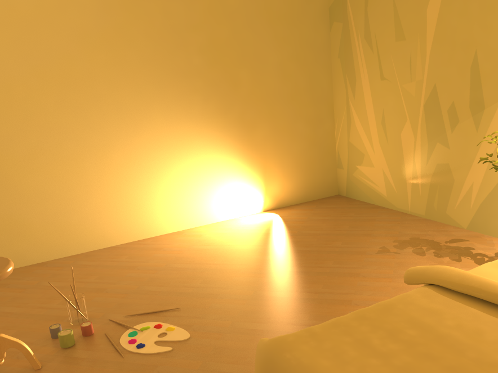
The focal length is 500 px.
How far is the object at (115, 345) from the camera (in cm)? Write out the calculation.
Edge pixels: (105, 332), (123, 357)
Physical span ~ 15.5 cm
Apparent span = sqrt((123 - 105)**2 + (357 - 332)**2) = 31 px
Distance = focal length * physical span / apparent span = 500 * 15.5 / 31 = 250.0 cm
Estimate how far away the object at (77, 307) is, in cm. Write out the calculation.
Edge pixels: (72, 290), (80, 324)
Physical span ~ 19.8 cm
Apparent span = sqrt((80 - 72)**2 + (324 - 290)**2) = 35 px
Distance = focal length * physical span / apparent span = 500 * 19.8 / 35 = 282.9 cm
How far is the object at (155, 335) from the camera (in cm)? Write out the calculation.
Edge pixels: (120, 337), (189, 337)
Physical span ~ 35.7 cm
Apparent span = 189 - 120 = 69 px
Distance = focal length * physical span / apparent span = 500 * 35.7 / 69 = 258.7 cm
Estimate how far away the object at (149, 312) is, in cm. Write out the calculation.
Edge pixels: (125, 316), (180, 308)
Physical span ~ 32.0 cm
Apparent span = sqrt((180 - 125)**2 + (316 - 308)**2) = 56 px
Distance = focal length * physical span / apparent span = 500 * 32.0 / 56 = 285.7 cm
